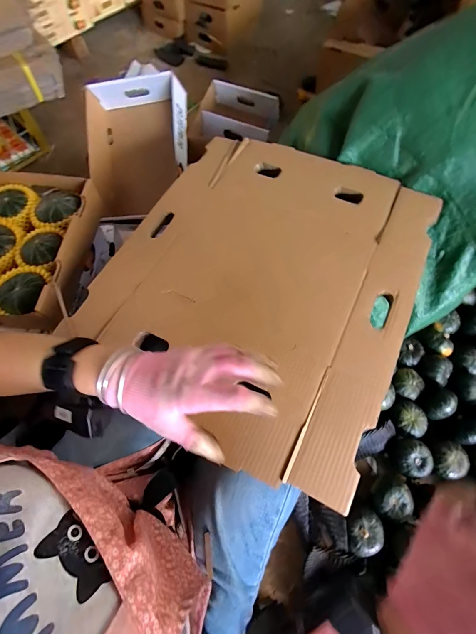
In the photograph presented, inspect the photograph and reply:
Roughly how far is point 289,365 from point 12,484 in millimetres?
323

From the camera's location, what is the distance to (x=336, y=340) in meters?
0.432

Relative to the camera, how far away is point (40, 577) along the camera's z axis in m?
0.179

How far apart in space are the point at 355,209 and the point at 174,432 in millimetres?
500

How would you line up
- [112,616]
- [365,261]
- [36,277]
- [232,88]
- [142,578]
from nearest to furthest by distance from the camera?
[112,616]
[142,578]
[365,261]
[36,277]
[232,88]

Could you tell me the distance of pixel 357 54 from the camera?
0.999 metres

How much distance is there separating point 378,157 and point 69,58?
4.725 feet

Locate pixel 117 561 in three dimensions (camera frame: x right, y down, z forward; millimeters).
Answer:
(-86, 175, 204)

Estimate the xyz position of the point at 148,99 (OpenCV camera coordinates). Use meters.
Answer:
(-0.251, -0.610, 0.799)

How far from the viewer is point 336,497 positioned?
13.81 inches

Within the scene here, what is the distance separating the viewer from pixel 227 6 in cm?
129.1

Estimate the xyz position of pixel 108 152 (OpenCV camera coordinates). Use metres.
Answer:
(-0.394, -0.502, 0.869)

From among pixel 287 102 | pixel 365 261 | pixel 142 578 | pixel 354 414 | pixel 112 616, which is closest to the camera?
pixel 112 616

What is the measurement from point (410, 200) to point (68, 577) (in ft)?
2.224

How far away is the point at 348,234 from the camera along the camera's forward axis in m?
0.513

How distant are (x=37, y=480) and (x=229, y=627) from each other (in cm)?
31.0

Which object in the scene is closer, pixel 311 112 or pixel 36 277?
pixel 36 277

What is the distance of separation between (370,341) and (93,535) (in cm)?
39.8

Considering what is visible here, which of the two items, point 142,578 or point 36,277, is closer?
point 142,578

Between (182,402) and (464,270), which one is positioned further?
(464,270)

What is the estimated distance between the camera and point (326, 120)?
629 mm

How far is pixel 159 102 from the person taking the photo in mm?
811

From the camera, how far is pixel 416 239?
19.23 inches
